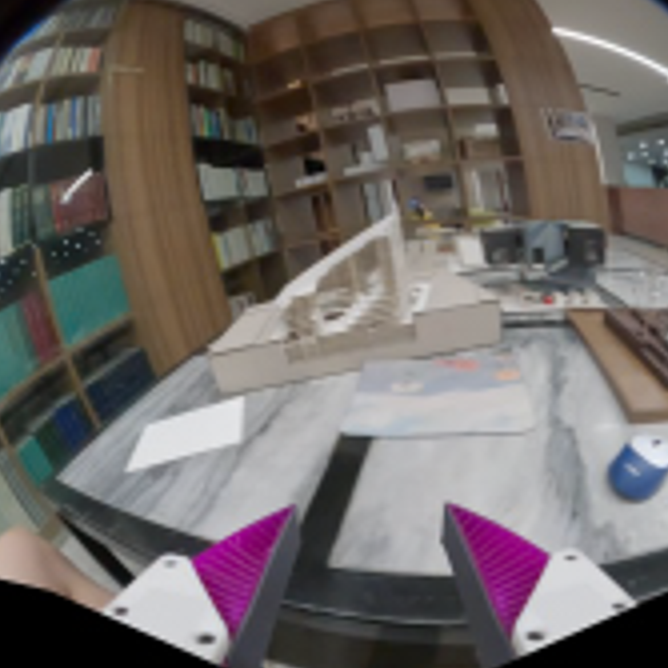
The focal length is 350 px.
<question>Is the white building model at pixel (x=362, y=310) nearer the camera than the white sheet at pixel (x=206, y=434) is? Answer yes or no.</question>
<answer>no</answer>
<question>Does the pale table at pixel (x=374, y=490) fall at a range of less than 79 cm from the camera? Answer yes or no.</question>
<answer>yes</answer>
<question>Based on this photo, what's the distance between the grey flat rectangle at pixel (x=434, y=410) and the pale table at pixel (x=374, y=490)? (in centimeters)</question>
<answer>16.0 cm</answer>
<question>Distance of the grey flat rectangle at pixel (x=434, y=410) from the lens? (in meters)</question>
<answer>0.454 m</answer>
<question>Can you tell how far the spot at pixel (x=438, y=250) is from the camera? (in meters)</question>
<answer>1.770 m</answer>
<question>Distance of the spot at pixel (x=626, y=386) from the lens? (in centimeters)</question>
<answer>36.3 cm</answer>
